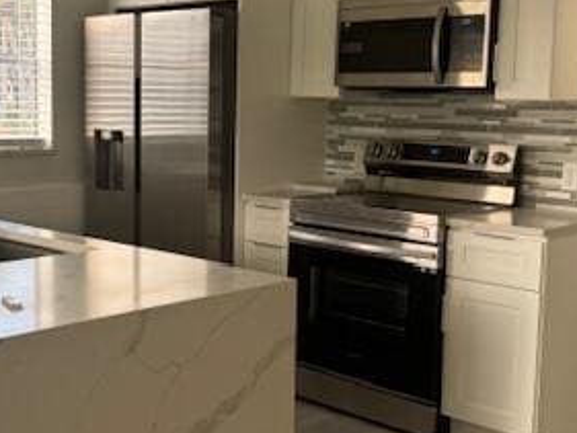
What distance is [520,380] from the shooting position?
3.66 m

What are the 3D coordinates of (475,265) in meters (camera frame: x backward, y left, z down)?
(-3.72, -0.70, 0.18)

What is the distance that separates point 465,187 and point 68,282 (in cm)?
239

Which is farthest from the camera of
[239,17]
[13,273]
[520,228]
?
[239,17]

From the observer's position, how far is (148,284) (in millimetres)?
2357

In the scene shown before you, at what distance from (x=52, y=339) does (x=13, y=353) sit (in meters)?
0.09

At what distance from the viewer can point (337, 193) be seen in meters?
4.39

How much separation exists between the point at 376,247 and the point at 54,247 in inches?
57.5

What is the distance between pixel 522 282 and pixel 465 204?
2.35ft

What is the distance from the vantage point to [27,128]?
4555mm

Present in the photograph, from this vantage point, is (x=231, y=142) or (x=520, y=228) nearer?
(x=520, y=228)

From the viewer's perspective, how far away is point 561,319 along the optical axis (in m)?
3.73

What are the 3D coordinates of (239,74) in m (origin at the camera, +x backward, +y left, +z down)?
(-4.26, 0.22, -0.64)

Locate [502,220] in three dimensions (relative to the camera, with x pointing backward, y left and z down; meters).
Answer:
(-3.74, -0.80, 0.01)

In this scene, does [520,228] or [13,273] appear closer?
[13,273]

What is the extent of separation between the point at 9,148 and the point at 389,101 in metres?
1.85

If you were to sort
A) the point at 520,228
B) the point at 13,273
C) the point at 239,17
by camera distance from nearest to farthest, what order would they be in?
the point at 13,273
the point at 520,228
the point at 239,17

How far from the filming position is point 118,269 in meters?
2.53

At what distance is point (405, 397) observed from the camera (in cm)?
391

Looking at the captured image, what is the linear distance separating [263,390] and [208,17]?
2.20 meters

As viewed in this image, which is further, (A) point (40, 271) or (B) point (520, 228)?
(B) point (520, 228)

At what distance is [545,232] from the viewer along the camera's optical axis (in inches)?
139

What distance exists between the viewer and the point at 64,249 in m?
2.88
